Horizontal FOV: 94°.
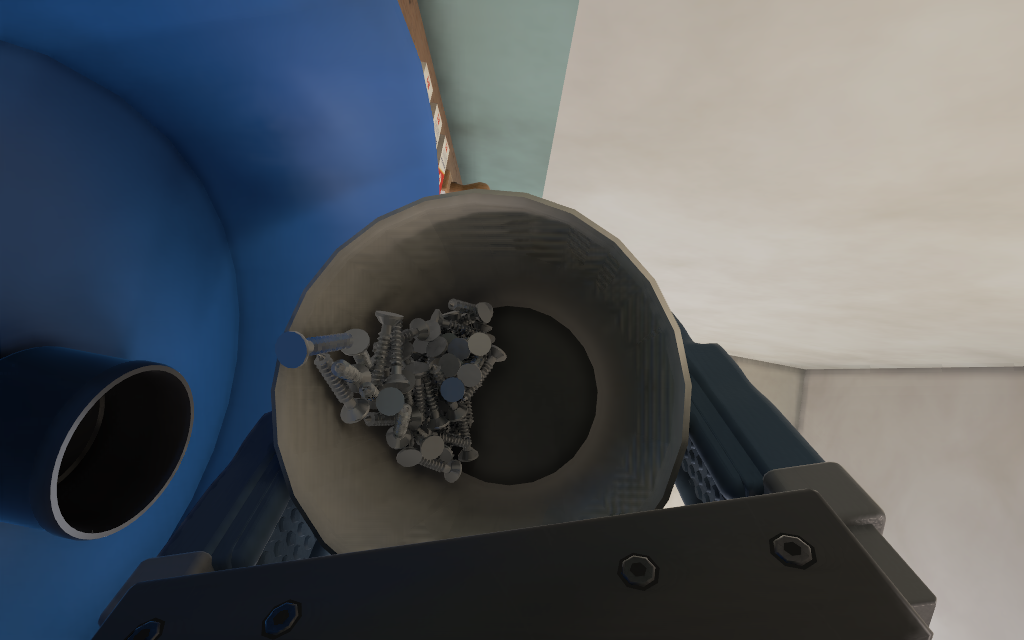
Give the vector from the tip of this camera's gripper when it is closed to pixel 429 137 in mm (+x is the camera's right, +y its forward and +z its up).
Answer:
(-30, 49, 92)

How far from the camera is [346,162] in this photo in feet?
0.685

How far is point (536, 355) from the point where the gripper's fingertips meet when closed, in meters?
0.030

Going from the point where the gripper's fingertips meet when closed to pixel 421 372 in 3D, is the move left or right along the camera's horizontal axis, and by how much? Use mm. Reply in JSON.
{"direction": "left", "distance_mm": 22}

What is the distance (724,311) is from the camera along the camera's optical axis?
155.7 cm

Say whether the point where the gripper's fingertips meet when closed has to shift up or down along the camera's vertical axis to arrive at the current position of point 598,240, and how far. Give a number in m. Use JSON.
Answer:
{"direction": "up", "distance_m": 0.031}

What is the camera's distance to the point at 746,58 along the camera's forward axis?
447mm

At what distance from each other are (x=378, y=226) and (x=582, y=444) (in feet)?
0.359

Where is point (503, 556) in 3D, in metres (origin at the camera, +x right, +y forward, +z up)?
(-0.001, 0.061, -0.030)

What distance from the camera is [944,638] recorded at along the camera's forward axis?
1601 mm

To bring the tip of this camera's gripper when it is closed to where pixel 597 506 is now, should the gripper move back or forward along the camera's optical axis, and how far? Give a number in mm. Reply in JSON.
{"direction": "back", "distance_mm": 39}

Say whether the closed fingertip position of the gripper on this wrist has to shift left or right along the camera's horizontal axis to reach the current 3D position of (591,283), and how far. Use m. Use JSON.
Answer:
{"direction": "right", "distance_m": 0.025}

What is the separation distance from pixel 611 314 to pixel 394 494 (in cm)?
7.4

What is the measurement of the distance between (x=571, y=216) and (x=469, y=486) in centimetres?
10.3

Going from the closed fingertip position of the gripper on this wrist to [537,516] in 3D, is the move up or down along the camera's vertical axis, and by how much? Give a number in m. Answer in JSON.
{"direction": "down", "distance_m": 0.040}

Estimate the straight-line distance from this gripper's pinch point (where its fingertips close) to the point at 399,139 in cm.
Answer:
11.1

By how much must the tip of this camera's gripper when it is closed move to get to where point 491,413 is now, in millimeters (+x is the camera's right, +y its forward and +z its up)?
(-3, 24, -20)

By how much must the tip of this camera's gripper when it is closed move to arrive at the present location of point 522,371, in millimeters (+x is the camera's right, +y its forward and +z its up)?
(9, 26, -4)

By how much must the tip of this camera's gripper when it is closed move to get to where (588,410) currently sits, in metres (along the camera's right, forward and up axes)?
(0.033, 0.022, -0.018)

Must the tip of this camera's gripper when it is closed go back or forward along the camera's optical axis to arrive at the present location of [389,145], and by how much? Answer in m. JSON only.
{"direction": "forward", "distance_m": 0.050}
